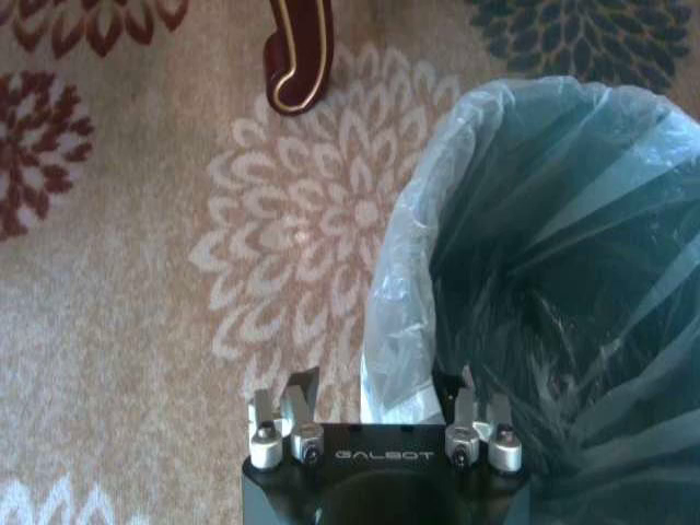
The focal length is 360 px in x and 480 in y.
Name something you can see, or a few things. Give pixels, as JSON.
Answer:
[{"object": "trash bin", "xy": [547, 273]}, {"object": "carpet", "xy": [164, 273]}]

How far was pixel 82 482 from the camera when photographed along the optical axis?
43.8 cm
